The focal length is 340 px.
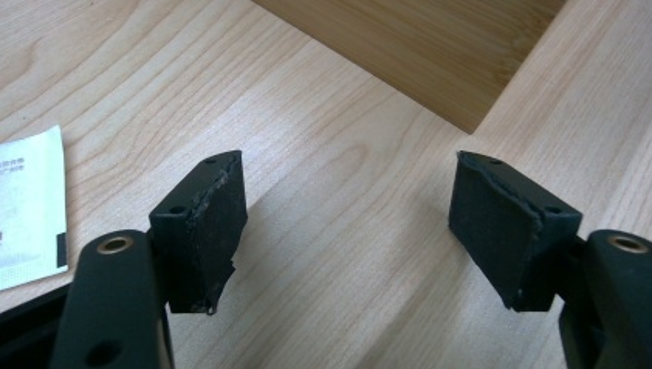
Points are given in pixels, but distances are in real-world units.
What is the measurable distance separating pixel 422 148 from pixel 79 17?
0.152m

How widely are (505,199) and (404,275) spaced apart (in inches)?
1.48

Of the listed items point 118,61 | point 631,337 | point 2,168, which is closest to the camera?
point 631,337

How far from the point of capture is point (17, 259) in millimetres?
97

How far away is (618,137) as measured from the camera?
0.119 metres

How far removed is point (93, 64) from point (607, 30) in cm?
21.4

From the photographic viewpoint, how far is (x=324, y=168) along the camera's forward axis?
0.367ft

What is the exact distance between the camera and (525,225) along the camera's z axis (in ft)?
0.217

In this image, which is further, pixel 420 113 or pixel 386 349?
pixel 420 113

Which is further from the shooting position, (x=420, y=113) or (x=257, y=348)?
(x=420, y=113)

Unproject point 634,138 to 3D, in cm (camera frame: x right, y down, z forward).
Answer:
(11.0, -1.6, 11.9)

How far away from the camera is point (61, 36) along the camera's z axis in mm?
137

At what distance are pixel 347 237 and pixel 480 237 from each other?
3.7 cm

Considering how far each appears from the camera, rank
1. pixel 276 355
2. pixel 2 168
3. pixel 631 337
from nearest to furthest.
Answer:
pixel 631 337 → pixel 276 355 → pixel 2 168

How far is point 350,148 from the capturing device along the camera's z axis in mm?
115

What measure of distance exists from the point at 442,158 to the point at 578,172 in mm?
46

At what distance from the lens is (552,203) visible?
65 mm

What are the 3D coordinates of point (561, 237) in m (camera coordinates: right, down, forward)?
(0.045, 0.010, 0.063)

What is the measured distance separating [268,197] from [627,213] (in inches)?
4.52

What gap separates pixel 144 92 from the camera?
125 millimetres

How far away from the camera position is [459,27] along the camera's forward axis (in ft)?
0.302

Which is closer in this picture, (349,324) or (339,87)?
(349,324)

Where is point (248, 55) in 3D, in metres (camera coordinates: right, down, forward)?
(-0.031, -0.051, 0.133)
